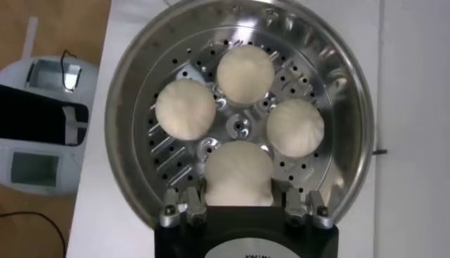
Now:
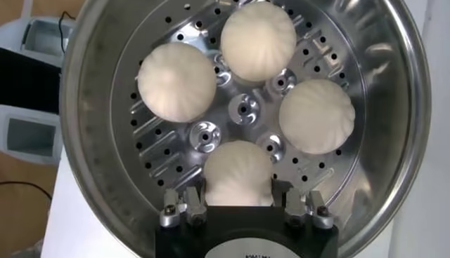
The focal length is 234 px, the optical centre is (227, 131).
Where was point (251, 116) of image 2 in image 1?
[244, 131]
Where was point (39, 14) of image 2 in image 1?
[39, 53]
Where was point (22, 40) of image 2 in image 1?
[26, 78]
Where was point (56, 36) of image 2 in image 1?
[57, 72]
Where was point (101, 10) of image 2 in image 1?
[130, 61]
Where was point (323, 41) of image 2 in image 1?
[295, 69]
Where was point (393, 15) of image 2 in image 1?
[340, 51]
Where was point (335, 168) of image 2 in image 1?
[315, 168]
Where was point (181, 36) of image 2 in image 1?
[185, 73]
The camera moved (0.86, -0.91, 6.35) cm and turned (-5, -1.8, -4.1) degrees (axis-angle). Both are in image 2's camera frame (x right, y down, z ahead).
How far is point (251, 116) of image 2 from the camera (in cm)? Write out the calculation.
In image 1: (244, 131)
Lens distortion: small
With the camera's turn undone = (244, 131) rotated by (5, 1.8, 4.1) degrees = (252, 112)
Shift in y = 112 - 116 = -4 px, too small to triangulate
Estimated depth ≈ 25.6 cm
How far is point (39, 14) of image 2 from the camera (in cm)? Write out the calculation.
In image 1: (39, 53)
Lens distortion: small
With the camera's turn undone = (39, 53) rotated by (5, 1.8, 4.1) degrees = (51, 18)
Shift in x = 51 - 39 = 12 px
Pixels from centre = 51 - 227 = -176 px
Depth = (focal length × move right - pixels from centre × move ahead) / shift = (234 × 0.86 - (-176) × 6.35) / 12 = (201.24 - (-1117.6)) / 12 = 1318.84 / 12 = 109.9 cm
